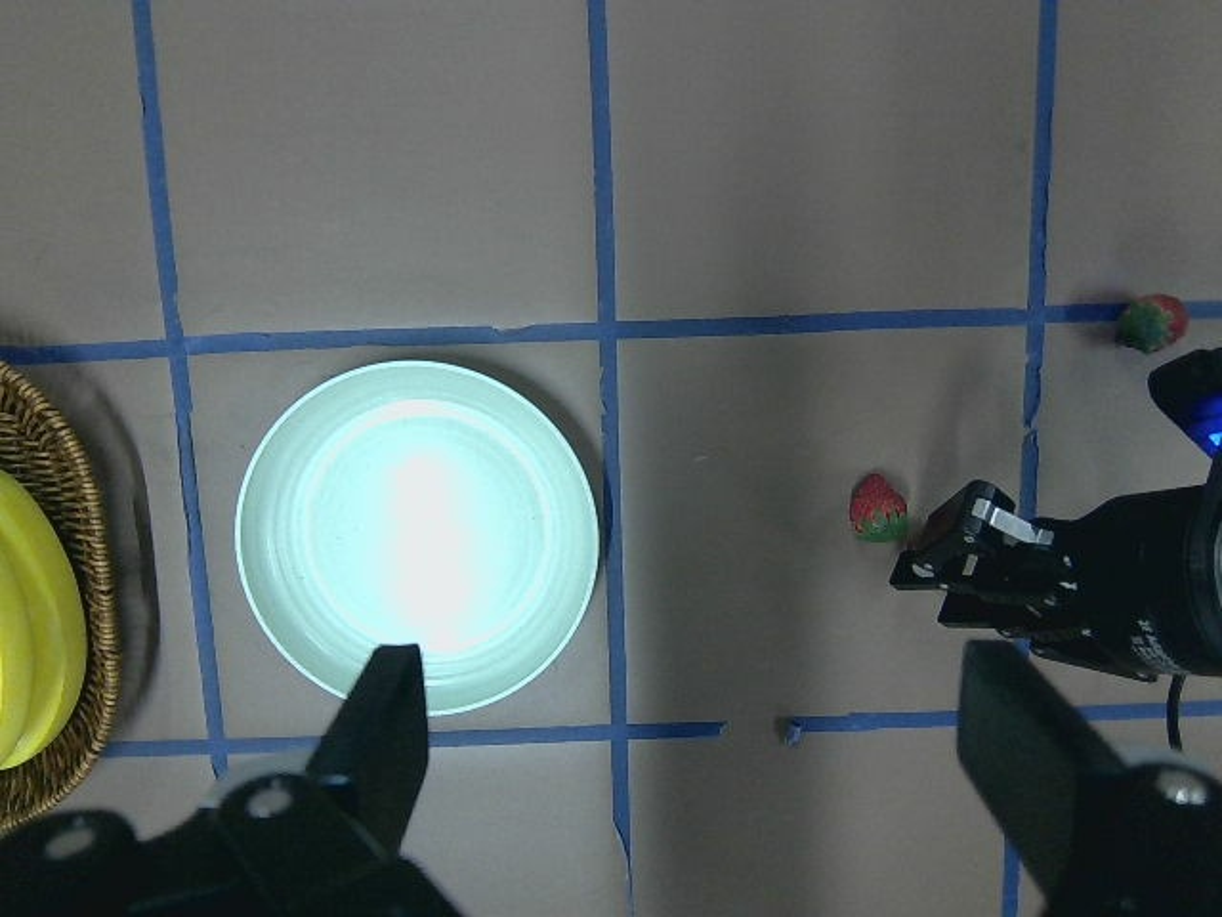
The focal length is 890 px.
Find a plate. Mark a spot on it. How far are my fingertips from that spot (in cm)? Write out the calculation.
Where the fingertips would meet: at (691, 671), depth: about 15.9 cm
Plate: at (417, 505), depth: about 49.8 cm
Ahead = object depth - fingertip depth = 49.8 - 15.9 = 33.9 cm
Right of the fingertips: about -12.8 cm
Down from the fingertips: about -1.0 cm
Distance = sqrt(ahead^2 + right^2 + down^2) = sqrt(33.9^2 + (-12.8)^2 + (-1.0)^2) = 36.2 cm
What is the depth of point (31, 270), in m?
0.480
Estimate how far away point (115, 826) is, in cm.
9.7
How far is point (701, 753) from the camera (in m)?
0.531
